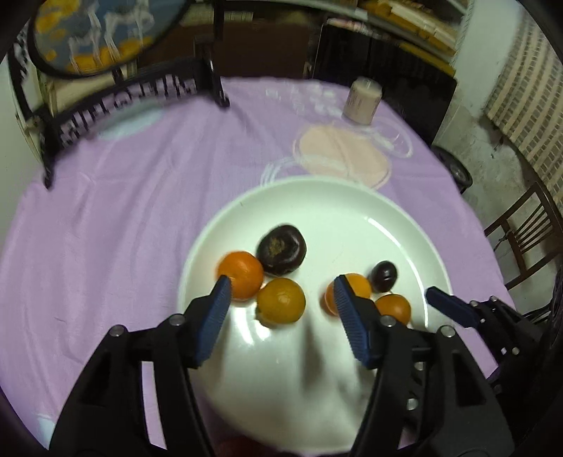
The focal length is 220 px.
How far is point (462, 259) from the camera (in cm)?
23.0
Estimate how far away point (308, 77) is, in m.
0.91
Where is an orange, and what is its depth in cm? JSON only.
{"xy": [280, 301], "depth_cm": 14.4}
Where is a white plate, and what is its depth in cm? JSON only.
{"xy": [405, 225], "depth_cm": 21.5}
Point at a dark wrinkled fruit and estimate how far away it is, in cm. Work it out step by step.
Location: (280, 249)
Edge pixels: (271, 230), (292, 271)
Size in the image = sqrt((292 - 271)^2 + (271 - 230)^2) = 46 px
Real size ≈ 3.8 cm
Distance = focal length * real size / size in the image = 220 * 3.8 / 46 = 18.2 cm
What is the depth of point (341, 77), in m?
2.17
